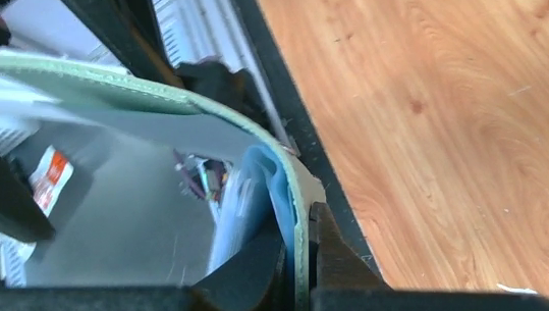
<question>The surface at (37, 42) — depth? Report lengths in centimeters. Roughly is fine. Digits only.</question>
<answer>71</answer>
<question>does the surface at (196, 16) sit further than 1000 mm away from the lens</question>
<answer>No</answer>
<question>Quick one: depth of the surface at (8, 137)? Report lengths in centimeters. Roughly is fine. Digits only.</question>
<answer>75</answer>
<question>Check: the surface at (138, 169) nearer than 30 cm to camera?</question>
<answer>No</answer>
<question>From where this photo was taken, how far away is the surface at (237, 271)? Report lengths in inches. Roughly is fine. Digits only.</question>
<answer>3</answer>
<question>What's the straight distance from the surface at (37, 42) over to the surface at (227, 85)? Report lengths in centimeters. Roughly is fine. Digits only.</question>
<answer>43</answer>
